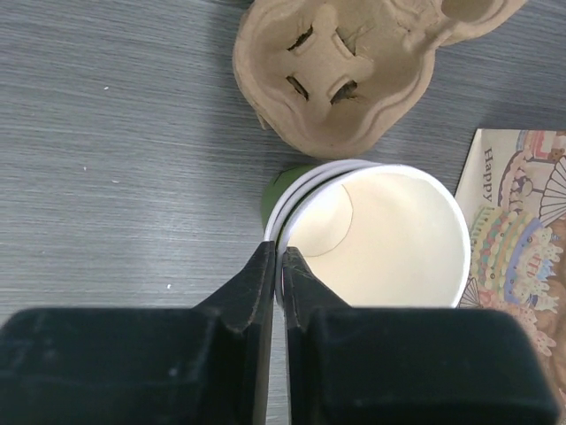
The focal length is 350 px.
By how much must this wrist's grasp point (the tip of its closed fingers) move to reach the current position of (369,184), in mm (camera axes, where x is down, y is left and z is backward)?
(-33, -50, -45)

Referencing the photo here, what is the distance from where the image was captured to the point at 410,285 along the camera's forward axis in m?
0.179

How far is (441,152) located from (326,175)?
0.188 m

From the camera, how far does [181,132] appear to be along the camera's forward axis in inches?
9.87

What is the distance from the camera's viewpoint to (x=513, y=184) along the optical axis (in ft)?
0.848

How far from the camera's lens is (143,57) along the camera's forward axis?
0.765 ft

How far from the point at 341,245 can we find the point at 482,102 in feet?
0.603

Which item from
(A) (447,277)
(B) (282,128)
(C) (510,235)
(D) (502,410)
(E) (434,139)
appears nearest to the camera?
(D) (502,410)

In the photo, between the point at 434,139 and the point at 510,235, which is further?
the point at 434,139

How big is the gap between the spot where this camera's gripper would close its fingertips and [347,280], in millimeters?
77

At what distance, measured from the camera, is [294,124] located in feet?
0.662

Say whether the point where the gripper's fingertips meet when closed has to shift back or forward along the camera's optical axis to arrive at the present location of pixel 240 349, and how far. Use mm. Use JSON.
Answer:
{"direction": "back", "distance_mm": 101}

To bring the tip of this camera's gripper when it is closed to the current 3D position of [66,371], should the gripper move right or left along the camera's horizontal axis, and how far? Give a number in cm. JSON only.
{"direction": "left", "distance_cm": 1.7}

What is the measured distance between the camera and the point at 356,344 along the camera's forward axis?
32 millimetres

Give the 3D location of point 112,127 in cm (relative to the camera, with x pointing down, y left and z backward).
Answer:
(-5.9, 12.0, -24.0)

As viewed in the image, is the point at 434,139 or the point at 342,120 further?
the point at 434,139

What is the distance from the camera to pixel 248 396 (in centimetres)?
6.2

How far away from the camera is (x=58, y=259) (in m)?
0.255

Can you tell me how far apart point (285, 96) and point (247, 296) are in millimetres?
144

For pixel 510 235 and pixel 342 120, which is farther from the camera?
pixel 510 235

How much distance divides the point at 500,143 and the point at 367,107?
134 millimetres

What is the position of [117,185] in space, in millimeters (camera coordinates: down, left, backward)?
(-19, 122, -251)

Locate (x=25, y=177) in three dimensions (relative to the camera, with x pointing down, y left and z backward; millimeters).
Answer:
(-24, 179, -237)

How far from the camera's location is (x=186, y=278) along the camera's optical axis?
0.916ft

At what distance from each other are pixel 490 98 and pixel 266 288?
293mm

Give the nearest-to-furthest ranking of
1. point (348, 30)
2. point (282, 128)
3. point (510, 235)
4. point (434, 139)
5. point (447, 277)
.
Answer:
point (447, 277) < point (282, 128) < point (348, 30) < point (510, 235) < point (434, 139)

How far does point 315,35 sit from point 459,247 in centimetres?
16.3
